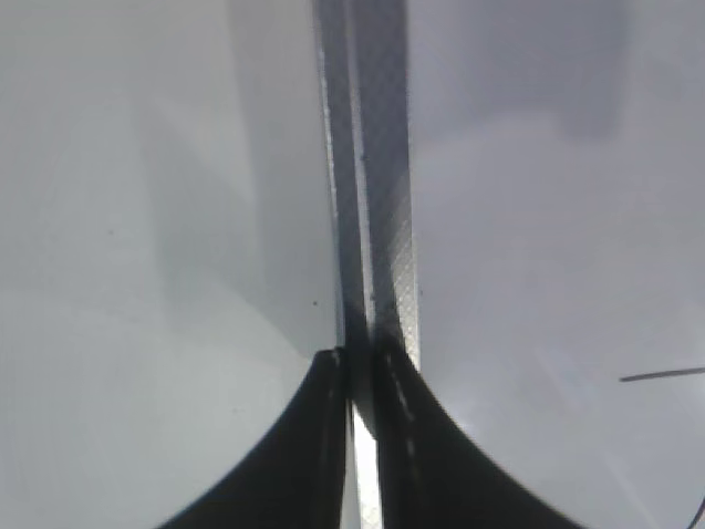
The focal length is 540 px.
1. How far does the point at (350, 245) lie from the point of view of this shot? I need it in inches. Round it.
5
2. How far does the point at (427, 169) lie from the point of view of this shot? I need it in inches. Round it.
5
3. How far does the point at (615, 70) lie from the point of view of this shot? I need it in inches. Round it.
5
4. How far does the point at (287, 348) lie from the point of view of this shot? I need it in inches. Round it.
6
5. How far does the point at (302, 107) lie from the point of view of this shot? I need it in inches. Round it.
5
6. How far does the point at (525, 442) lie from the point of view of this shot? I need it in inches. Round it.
6
